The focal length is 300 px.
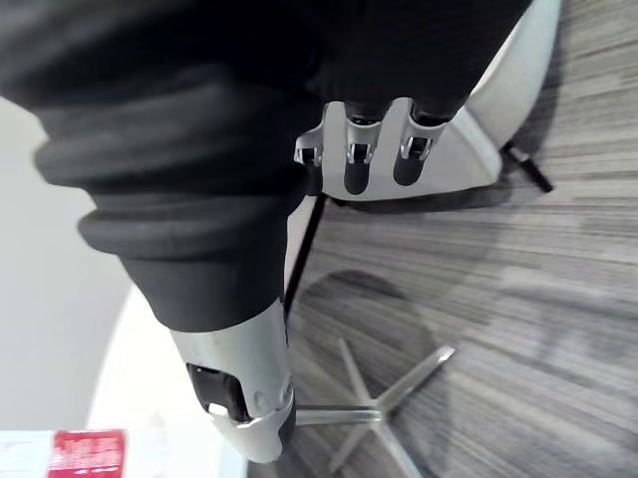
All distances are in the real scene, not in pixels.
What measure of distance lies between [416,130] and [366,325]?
736 millimetres

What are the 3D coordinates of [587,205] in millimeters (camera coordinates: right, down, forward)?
(478, -78, 514)

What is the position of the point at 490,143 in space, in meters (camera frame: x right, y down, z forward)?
(0.251, -0.149, 0.418)

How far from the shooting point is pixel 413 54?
0.06 meters

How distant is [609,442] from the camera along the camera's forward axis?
40.8 cm

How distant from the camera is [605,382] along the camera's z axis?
43.3cm

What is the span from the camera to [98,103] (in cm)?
4.6

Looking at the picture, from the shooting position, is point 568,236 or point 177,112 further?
point 568,236

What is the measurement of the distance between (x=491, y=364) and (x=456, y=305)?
0.13 metres

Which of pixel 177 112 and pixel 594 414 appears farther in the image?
pixel 594 414

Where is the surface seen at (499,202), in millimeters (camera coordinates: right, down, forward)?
(396, -101, 629)

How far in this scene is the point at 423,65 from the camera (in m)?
0.07

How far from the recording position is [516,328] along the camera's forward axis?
1.780ft

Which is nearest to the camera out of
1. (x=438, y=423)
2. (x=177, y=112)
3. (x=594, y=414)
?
(x=177, y=112)

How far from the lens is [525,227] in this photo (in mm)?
579

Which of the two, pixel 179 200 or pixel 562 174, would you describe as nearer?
pixel 179 200

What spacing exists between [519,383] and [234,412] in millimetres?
606

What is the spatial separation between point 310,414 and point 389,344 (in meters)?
0.27

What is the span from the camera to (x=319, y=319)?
979 mm

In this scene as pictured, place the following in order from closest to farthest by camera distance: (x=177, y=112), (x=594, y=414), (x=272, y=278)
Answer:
(x=177, y=112)
(x=272, y=278)
(x=594, y=414)

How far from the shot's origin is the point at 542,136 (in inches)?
23.50

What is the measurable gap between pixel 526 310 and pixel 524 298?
2.2cm

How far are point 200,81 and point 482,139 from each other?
45.5 cm
